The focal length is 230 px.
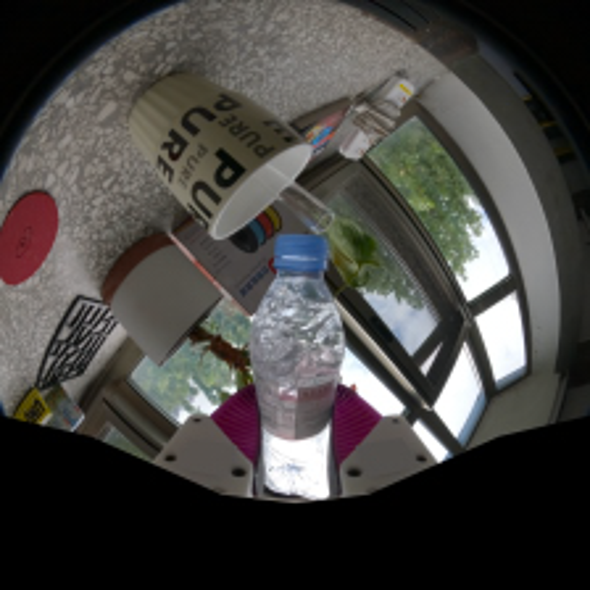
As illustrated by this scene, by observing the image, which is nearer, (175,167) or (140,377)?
(175,167)

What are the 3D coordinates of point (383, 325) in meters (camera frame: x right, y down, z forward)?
(0.307, 0.109, 0.761)

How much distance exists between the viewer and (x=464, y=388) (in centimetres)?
111.6

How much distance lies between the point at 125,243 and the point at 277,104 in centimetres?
28.8

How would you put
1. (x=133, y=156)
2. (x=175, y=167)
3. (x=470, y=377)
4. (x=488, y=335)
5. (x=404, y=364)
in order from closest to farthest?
1. (x=175, y=167)
2. (x=133, y=156)
3. (x=404, y=364)
4. (x=488, y=335)
5. (x=470, y=377)

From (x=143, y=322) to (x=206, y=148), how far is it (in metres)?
0.257

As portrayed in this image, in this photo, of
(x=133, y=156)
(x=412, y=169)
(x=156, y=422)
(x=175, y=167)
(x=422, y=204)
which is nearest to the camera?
(x=175, y=167)

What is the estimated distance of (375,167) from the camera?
33.49 inches

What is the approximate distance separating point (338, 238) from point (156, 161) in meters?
0.385

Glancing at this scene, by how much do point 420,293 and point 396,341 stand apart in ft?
1.163

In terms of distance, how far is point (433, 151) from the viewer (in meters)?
0.765

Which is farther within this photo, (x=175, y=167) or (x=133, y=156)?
(x=133, y=156)

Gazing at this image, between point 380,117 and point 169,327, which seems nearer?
point 169,327

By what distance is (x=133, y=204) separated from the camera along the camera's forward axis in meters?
0.196

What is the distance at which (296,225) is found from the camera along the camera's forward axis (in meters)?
0.435

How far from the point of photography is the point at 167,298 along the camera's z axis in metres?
0.272

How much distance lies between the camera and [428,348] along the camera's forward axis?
3.221ft

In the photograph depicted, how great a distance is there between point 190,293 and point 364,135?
542 mm

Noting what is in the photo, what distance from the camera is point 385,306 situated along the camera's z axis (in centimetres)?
90.6

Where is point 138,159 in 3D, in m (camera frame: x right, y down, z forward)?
(-0.147, -0.126, 0.147)

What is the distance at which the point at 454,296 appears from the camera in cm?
98.8

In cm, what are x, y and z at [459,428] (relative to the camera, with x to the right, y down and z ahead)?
(118.6, 96.7, 109.9)

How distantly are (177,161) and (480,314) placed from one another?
4.968ft
